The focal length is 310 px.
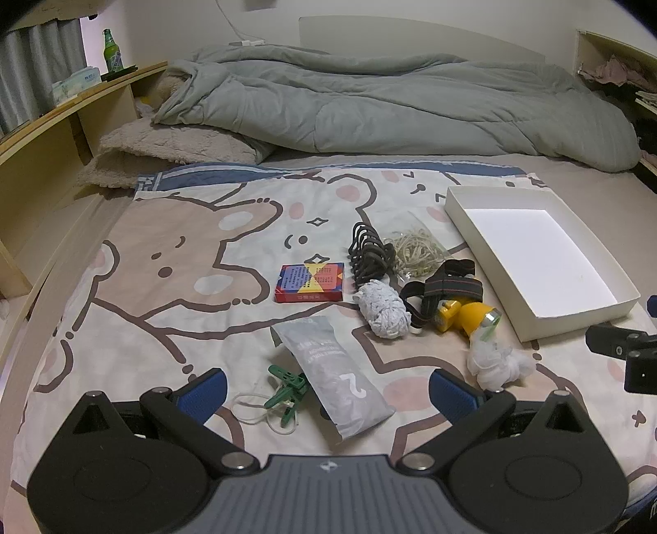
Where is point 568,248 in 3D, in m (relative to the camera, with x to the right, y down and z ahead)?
(0.459, -0.100, 0.449)

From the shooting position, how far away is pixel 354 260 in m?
0.439

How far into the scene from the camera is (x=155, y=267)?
0.440m

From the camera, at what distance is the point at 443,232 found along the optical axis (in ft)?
1.614

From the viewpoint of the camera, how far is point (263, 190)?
579 millimetres

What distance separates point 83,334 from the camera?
331 millimetres

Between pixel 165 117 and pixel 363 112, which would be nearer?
pixel 165 117

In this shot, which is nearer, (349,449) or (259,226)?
(349,449)

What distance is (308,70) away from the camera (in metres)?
0.759

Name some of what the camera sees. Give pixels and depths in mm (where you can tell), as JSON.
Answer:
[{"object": "grey duvet", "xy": [390, 111], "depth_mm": 692}, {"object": "pouch", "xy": [333, 372], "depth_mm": 279}, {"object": "green bottle", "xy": [112, 51]}, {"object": "wooden shelf", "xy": [59, 116]}]

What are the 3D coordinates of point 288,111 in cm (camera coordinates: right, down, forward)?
(-9.6, -46.2, 64.5)

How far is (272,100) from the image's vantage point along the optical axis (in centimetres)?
63.5

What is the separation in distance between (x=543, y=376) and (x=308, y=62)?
1.019 m

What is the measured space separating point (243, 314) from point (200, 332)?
6.0cm

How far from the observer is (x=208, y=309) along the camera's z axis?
38.9 cm

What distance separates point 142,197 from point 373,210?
0.500m

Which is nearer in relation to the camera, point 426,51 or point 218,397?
point 218,397

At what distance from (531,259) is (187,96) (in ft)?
2.527
